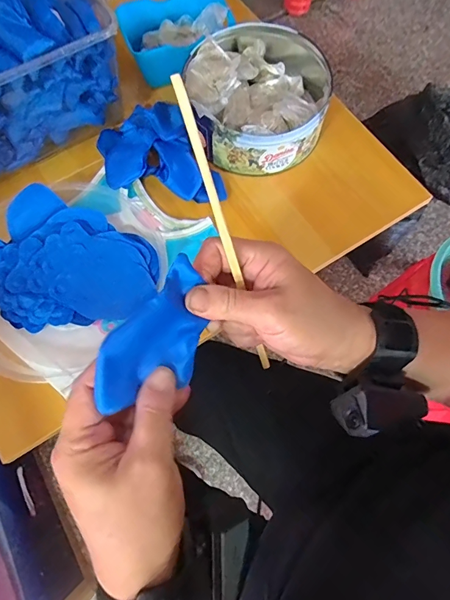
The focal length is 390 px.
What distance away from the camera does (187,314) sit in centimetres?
25.4

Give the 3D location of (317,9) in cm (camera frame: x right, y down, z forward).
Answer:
(29.8, -93.8, 125.1)

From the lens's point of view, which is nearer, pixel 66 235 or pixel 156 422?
pixel 156 422

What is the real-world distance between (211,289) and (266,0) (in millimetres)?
1388

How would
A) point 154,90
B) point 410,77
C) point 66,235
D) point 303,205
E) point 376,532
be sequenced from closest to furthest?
point 376,532, point 66,235, point 303,205, point 154,90, point 410,77

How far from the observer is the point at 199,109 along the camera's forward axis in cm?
45.5

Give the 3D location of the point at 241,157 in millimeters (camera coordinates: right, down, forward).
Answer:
(20, -180, 487)

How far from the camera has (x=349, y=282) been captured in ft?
3.204

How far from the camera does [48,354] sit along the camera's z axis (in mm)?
438

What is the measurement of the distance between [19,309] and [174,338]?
27.3 cm

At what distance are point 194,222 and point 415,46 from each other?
3.797 feet

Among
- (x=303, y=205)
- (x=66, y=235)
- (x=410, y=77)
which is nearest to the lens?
(x=66, y=235)

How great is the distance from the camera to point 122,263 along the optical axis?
46.1 centimetres

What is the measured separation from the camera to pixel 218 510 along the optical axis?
1.647 feet

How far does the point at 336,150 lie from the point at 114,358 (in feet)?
1.449

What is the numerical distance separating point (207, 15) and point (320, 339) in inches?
20.45

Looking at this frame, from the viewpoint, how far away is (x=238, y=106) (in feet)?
1.561

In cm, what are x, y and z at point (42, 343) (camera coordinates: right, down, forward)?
(-20.7, 4.9, 43.9)

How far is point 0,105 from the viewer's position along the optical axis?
42.8 cm

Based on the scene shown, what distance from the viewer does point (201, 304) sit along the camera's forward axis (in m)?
0.254

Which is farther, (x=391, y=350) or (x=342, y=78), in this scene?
(x=342, y=78)

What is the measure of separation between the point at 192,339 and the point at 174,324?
1.7 cm
